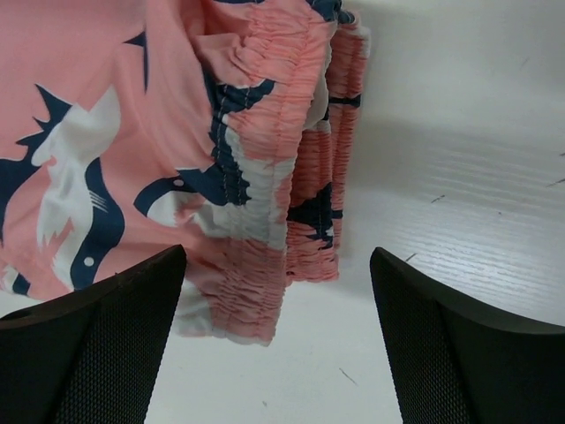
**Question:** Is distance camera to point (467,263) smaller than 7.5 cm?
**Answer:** No.

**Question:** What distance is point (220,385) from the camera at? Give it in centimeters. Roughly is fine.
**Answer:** It's about 26 cm away.

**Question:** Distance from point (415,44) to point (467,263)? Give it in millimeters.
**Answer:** That's roughly 113 mm.

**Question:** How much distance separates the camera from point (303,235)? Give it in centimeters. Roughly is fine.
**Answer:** Its depth is about 16 cm.

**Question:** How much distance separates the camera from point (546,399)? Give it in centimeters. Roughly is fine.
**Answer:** Around 5 cm.

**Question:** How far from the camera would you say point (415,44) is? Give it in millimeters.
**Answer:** Approximately 150 mm.

